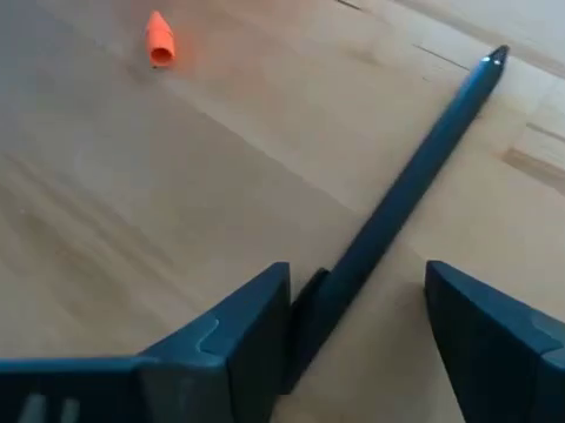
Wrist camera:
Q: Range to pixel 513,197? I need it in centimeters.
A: Pixel 513,197 sits about 10.9 centimeters away.
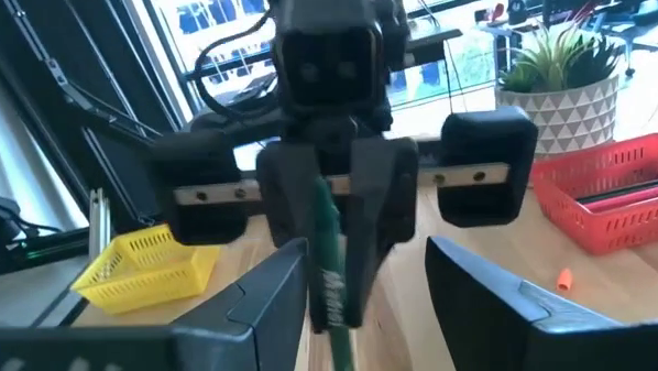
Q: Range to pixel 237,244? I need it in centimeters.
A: Pixel 237,244 sits about 51.8 centimeters away.
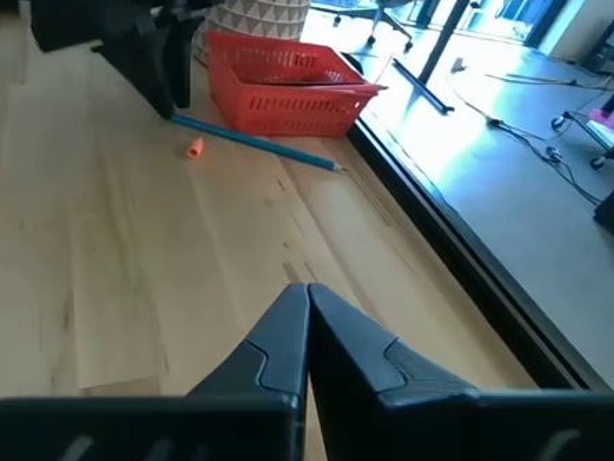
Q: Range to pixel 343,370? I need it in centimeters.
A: Pixel 343,370 sits about 7.3 centimeters away.
